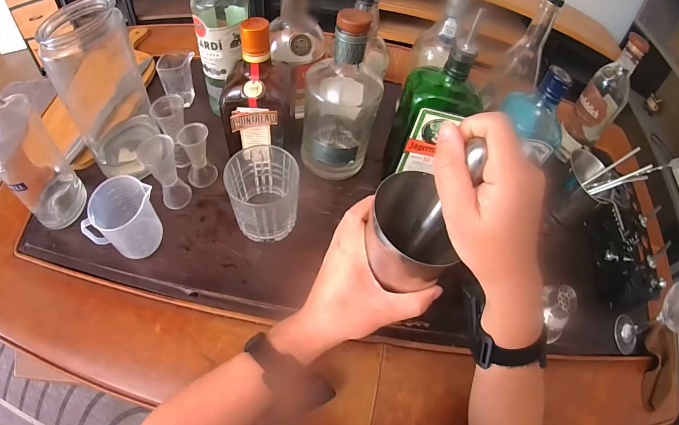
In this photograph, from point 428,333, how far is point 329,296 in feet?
0.523

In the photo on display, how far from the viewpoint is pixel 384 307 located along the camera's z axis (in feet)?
0.969

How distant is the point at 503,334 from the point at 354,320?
126 mm

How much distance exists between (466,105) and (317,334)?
0.296 metres

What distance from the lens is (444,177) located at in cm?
22.0

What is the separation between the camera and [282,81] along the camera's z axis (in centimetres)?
40.6

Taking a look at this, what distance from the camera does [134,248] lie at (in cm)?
39.1

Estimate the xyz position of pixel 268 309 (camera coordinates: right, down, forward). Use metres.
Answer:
(-0.081, 0.112, 0.396)

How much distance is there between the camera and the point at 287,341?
29.6 centimetres

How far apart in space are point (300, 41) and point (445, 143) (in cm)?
30.8

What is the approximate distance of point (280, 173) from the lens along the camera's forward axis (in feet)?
1.398

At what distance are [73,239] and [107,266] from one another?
81 mm

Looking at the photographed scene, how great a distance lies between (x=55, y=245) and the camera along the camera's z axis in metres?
0.386

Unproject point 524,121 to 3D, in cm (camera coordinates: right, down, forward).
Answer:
(23.2, -11.3, 38.8)

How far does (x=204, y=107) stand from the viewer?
1.808 feet

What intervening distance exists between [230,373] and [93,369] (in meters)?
0.192

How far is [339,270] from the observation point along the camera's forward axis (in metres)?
0.301

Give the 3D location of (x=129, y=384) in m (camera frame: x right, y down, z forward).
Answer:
(-0.235, 0.197, 0.319)
